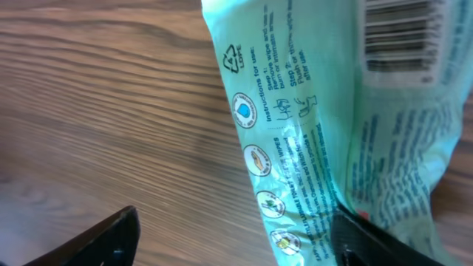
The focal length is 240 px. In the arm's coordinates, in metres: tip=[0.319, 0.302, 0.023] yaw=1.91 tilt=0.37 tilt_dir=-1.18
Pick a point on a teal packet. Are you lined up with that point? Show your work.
Teal packet: pixel (347, 71)
Spot straight below the gripper: (257, 175)
Gap right in the image: about 0.032 m
Gap up in the image: about 0.057 m
Image right, in the arm's axes = (cos(yaw), sin(yaw)) = (cos(1.91), sin(1.91)) = (-0.333, 0.943)
Image up, in the arm's axes = (-sin(yaw), cos(yaw)) = (-0.943, -0.333)
Move = gap right * image right + gap up * image up = 0.032 * (-0.333, 0.943) + 0.057 * (-0.943, -0.333) = (-0.064, 0.011) m
New position = tip + move = (0.319, 0.302) + (-0.064, 0.011) = (0.255, 0.313) m
Length of the move = sqrt((-0.064)^2 + 0.011^2) = 0.065 m
Lined up (within 0.02 m)? 0.065 >= 0.02, so no
